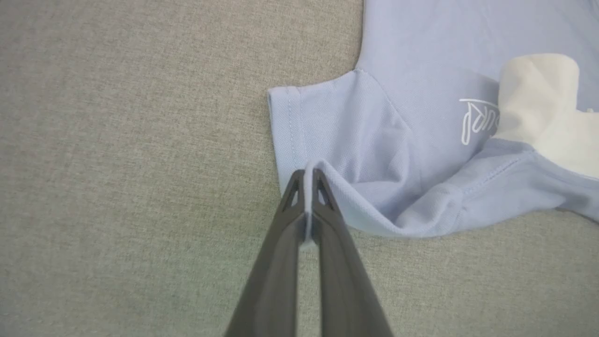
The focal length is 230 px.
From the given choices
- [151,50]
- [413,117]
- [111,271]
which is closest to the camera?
[111,271]

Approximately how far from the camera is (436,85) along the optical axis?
173 mm

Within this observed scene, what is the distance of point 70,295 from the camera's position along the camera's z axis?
113mm

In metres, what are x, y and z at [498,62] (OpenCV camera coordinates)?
(0.171, -0.084, 0.191)

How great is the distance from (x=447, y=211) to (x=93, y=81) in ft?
0.73

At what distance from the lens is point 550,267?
0.16 m

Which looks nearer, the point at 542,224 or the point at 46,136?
the point at 46,136

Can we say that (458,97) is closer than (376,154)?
No

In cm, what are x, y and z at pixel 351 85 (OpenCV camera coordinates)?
(3.6, -5.1, 15.6)

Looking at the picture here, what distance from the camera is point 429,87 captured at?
172 millimetres

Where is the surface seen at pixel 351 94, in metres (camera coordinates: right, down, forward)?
(0.036, -0.044, 0.155)

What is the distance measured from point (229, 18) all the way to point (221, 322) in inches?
7.35

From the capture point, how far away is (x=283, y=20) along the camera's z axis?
16.0 cm

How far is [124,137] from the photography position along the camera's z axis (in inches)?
4.99

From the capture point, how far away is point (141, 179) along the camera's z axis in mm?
125

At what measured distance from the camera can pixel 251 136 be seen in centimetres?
13.9

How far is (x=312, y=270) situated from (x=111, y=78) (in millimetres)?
162

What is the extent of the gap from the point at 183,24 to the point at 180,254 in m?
0.14

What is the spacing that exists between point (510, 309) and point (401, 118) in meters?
0.16

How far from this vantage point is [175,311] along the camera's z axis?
122 millimetres

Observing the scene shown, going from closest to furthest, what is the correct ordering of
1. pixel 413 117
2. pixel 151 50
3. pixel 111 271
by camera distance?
pixel 111 271, pixel 151 50, pixel 413 117

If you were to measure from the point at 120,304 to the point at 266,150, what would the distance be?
0.11 metres
